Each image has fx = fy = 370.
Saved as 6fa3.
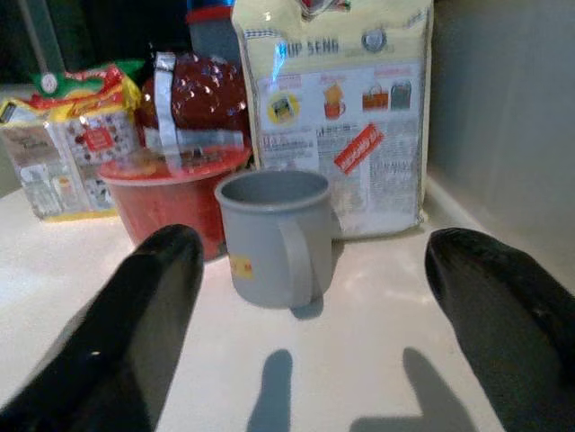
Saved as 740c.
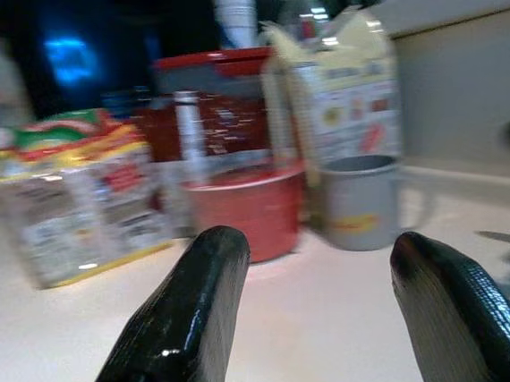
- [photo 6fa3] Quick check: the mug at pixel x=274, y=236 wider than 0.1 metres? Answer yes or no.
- No.
